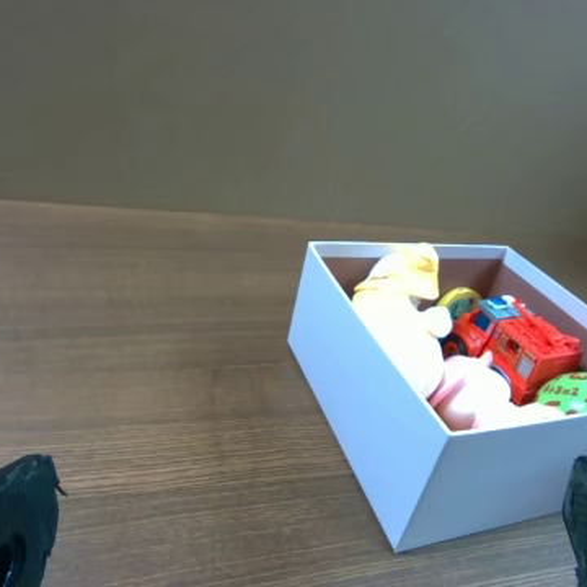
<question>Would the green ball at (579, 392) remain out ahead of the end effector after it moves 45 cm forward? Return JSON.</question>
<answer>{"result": false}</answer>
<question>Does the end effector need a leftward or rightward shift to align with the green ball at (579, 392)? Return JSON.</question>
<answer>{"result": "right"}</answer>
